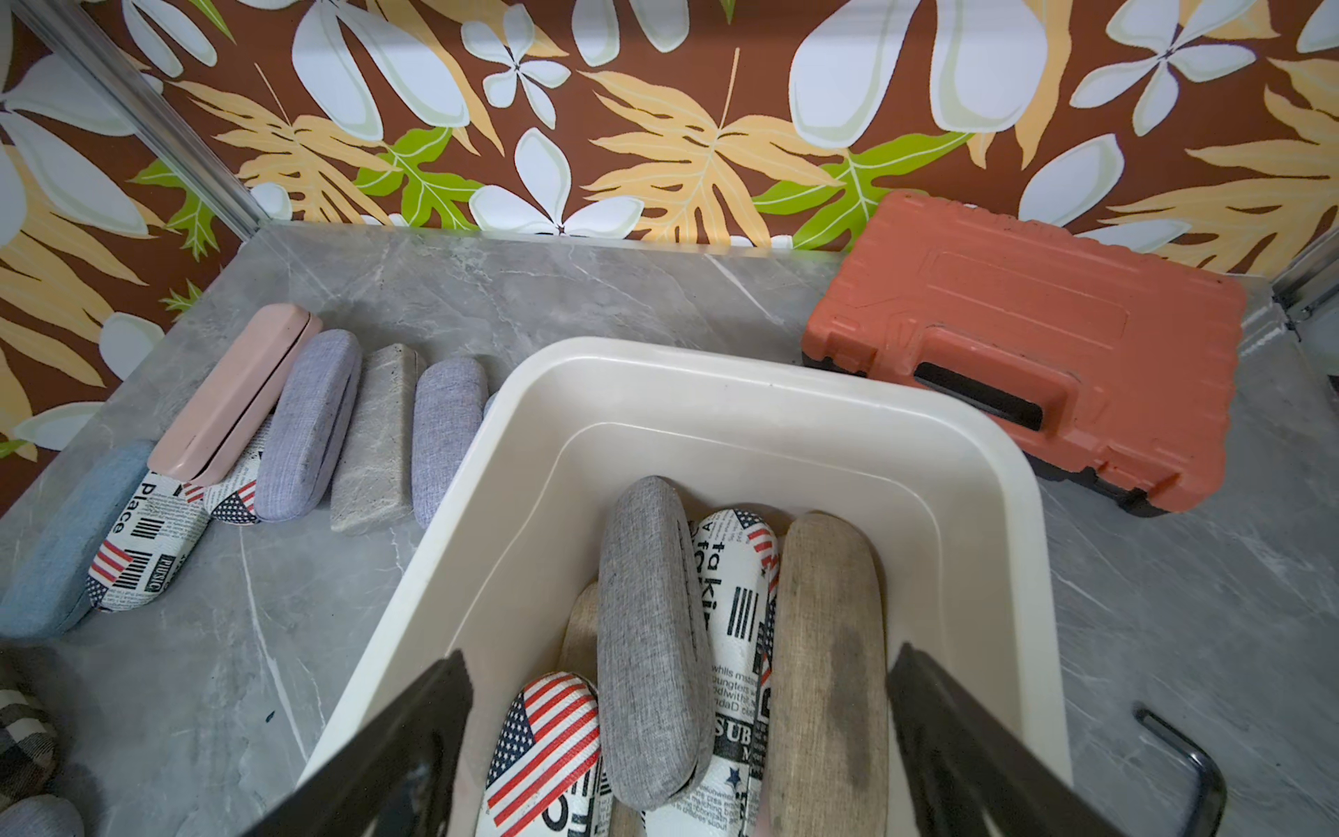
**Question:** Is the pink case at (197, 451) narrow enough to fit in a gripper that opens to 6 in? (yes/no)
**Answer:** yes

**Question:** Keeping the camera still, which direction would the pink case at (197, 451) have to move to be centred left-to-right in the image? Answer left or right.
**Answer:** right

**Question:** When the pink case at (197, 451) is moved to the storage box at (788, 440), does it go right or left in the photo?
**Answer:** right

**Question:** If the robot picked up the storage box at (788, 440) and carried it to the pink case at (197, 451), would that object end up farther from the camera or closer to it than where it started?
**Answer:** farther

